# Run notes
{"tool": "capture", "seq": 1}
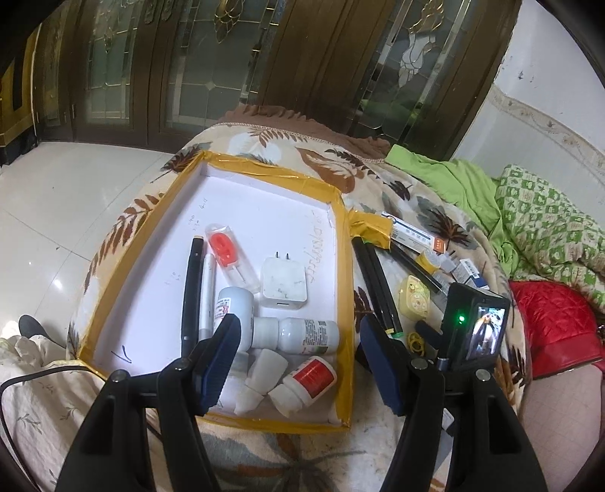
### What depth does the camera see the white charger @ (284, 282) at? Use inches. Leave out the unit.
9

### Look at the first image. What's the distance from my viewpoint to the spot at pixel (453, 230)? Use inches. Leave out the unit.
16

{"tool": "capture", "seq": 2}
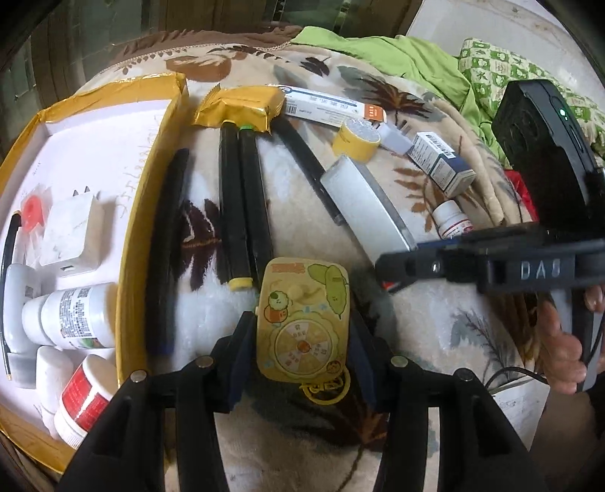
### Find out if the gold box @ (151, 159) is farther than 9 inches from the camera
no

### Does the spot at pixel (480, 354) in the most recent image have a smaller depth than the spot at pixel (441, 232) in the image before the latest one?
yes

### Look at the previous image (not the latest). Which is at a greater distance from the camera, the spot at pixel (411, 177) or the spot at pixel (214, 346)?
spot at pixel (411, 177)

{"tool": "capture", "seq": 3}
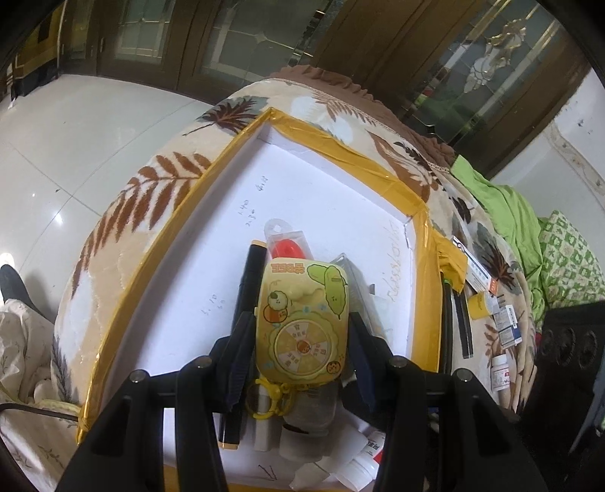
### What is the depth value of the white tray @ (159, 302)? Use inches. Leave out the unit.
5

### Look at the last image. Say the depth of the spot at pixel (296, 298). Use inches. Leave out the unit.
4

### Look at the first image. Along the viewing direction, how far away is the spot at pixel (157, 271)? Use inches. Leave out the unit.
8

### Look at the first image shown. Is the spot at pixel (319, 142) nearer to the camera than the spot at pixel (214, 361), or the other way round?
spot at pixel (214, 361)

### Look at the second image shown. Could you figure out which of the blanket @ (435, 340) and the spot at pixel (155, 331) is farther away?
blanket @ (435, 340)

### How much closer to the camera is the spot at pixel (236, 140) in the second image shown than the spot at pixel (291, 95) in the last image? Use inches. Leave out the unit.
7

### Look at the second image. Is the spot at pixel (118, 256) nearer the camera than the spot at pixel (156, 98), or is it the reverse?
spot at pixel (118, 256)

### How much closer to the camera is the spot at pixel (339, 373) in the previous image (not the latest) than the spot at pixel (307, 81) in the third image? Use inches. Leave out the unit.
12

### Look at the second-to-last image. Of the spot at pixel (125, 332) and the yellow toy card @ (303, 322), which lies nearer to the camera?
spot at pixel (125, 332)

